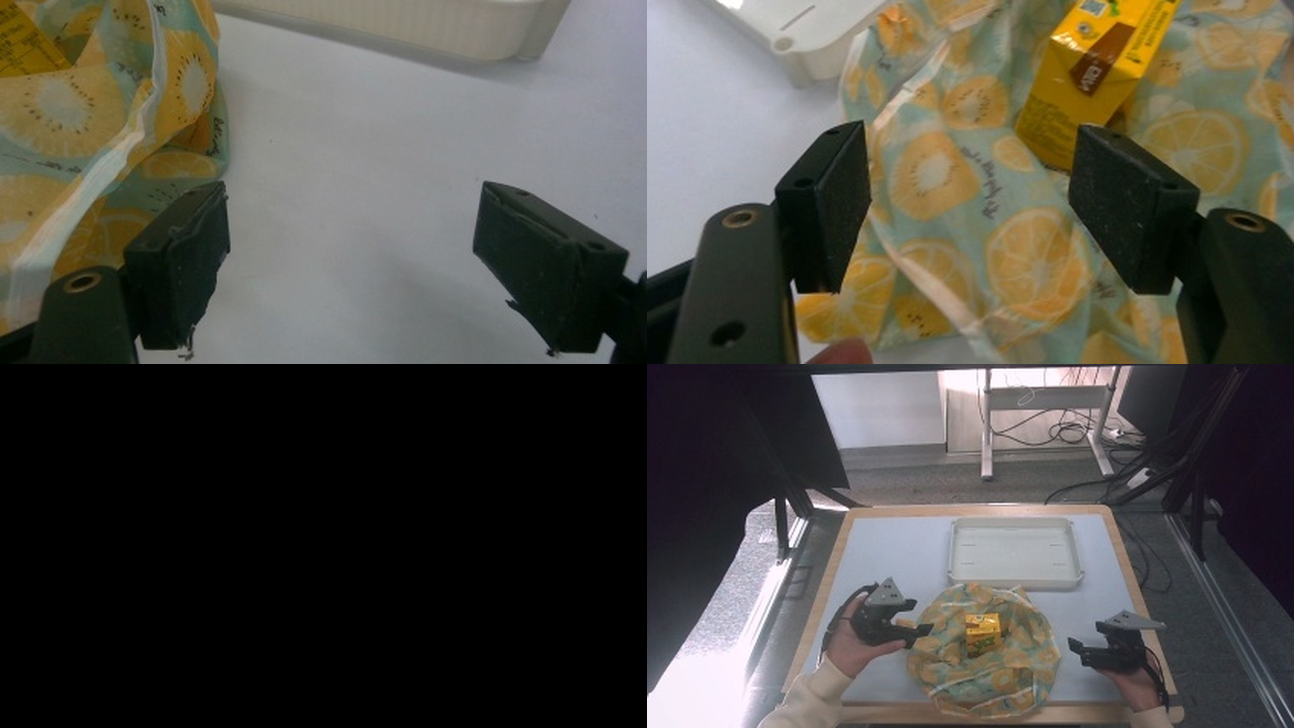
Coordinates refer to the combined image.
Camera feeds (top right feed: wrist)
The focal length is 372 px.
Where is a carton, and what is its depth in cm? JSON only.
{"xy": [1096, 57], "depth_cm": 14.9}
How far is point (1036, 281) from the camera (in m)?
0.139
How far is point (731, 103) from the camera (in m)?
0.264
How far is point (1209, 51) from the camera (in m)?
0.195
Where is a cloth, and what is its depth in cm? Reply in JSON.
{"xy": [951, 211], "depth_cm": 15.2}
